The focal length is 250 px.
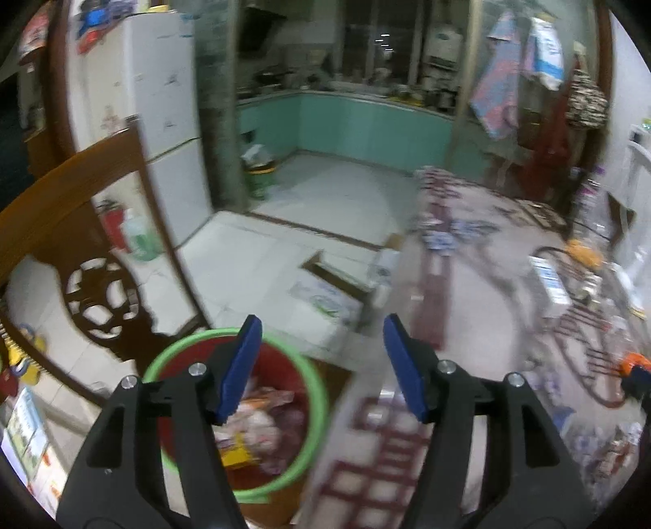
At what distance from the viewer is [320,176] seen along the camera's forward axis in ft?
7.37

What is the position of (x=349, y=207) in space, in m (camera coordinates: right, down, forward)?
(0.186, -0.361, 1.859)

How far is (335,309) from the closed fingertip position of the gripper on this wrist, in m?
0.97

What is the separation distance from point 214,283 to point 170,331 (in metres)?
0.36

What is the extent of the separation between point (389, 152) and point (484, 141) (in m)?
1.60

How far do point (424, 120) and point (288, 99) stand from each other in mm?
1354

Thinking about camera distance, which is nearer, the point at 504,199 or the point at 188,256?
the point at 504,199

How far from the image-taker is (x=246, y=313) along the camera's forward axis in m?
1.12

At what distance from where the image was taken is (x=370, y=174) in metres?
2.37

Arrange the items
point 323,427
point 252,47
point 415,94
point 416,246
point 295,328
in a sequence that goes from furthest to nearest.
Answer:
1. point 415,94
2. point 252,47
3. point 295,328
4. point 416,246
5. point 323,427

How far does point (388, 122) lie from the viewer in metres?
2.21

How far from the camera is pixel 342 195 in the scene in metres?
2.00

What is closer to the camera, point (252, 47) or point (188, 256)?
point (188, 256)

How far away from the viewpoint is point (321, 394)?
0.858ft

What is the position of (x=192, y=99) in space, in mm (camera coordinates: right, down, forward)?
(-755, -898, 1086)

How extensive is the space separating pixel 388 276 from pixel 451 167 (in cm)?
63.2

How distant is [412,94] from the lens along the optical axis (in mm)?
2228

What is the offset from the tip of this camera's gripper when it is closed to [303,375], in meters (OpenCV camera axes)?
(-0.025, 0.110, 0.150)

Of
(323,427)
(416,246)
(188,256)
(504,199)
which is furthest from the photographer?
(188,256)

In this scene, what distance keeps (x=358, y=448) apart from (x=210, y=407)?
0.17 meters

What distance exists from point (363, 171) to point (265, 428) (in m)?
2.45

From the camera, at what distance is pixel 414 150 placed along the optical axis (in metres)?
2.30

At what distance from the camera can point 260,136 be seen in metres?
1.93

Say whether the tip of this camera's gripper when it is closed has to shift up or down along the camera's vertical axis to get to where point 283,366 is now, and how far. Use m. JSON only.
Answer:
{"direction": "down", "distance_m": 0.117}

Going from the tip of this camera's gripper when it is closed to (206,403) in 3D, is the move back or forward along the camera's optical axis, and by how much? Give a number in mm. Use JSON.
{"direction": "back", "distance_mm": 70}

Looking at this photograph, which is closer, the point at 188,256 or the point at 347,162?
the point at 188,256

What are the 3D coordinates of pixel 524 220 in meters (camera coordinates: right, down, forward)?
(0.519, -0.091, 0.496)
